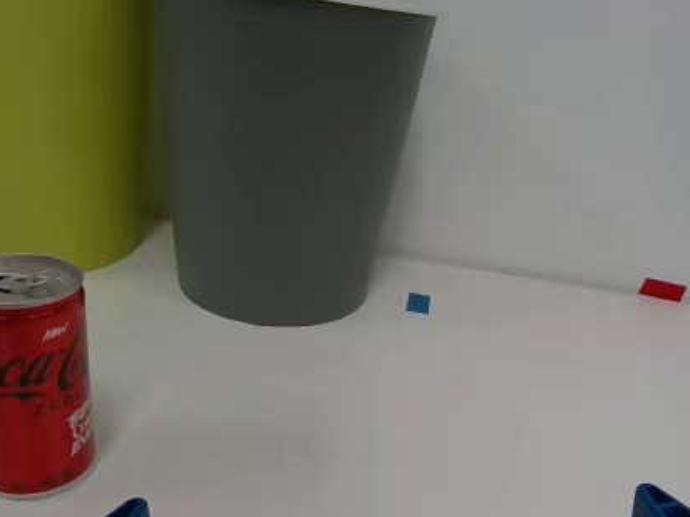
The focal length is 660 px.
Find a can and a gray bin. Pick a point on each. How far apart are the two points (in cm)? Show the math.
Can: at (42, 389), depth ~ 28.1 cm
Gray bin: at (285, 149), depth ~ 42.4 cm
Offset across the image ~ 16.3 cm
Depth offset = 42.4 - 28.1 = 14.3 cm
Straight-line distance = sqrt(offset across the image**2 + depth offset**2) = sqrt(16.3**2 + 14.3**2) = 21.7 cm
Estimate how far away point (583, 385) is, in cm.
48.5
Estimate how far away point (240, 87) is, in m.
0.402
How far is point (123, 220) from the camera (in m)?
0.544
